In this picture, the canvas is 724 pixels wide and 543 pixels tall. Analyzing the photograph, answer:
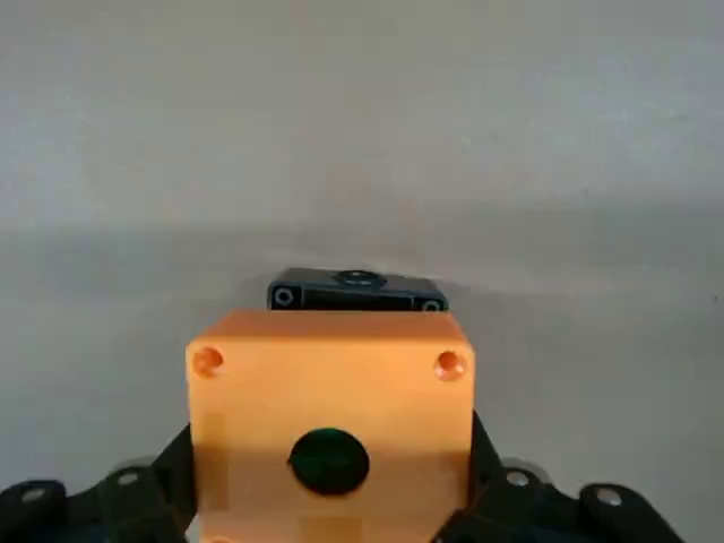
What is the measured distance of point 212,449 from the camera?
0.117 meters

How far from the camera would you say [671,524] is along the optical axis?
0.219 metres

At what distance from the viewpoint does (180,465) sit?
11.0 cm

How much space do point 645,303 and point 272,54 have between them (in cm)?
19.7

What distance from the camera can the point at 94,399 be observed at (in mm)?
210

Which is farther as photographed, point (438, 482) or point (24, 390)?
point (24, 390)

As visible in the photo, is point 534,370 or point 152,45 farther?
point 534,370

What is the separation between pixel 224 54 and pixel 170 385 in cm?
15.1

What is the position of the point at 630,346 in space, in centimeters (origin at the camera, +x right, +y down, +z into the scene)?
(12.4, 3.2, 20.2)

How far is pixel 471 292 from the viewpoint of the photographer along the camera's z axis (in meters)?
0.198

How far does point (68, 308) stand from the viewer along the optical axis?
0.202 meters

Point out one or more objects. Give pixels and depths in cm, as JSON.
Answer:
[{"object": "green button", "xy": [327, 462], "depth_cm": 11.7}, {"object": "small black block", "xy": [356, 293], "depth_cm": 16.7}, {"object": "orange button box", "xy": [327, 372], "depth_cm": 11.3}]

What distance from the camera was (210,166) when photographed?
190 millimetres

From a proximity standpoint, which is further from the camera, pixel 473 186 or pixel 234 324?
pixel 473 186

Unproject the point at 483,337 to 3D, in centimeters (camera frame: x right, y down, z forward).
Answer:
(5.5, 2.8, 20.2)

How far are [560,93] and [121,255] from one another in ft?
0.668

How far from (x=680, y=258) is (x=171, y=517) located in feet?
0.712

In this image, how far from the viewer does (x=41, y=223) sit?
195 millimetres
